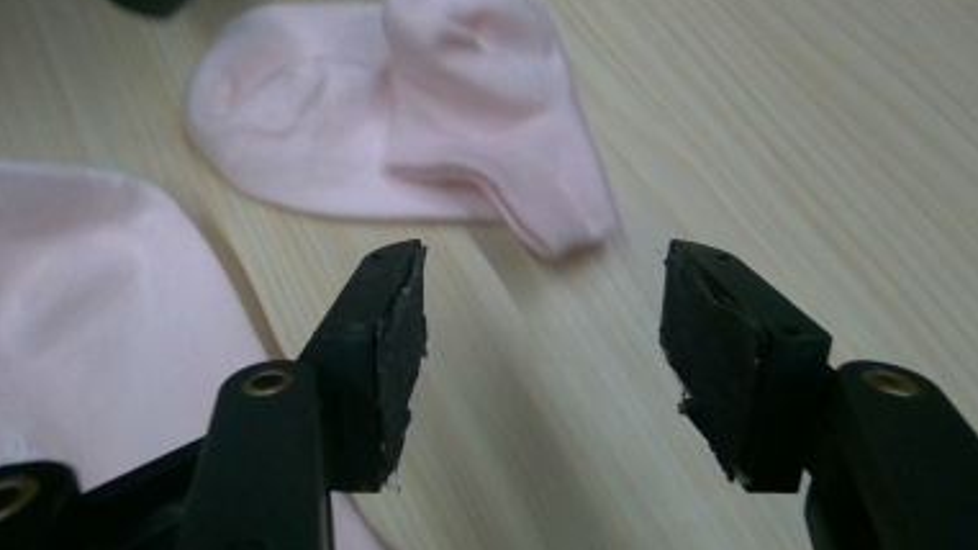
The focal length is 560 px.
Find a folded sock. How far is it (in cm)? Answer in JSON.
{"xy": [417, 122], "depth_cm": 17.7}
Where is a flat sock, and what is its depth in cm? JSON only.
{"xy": [70, 299], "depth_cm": 14.7}
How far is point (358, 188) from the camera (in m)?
0.169
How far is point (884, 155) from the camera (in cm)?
18.9
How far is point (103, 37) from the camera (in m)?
0.180
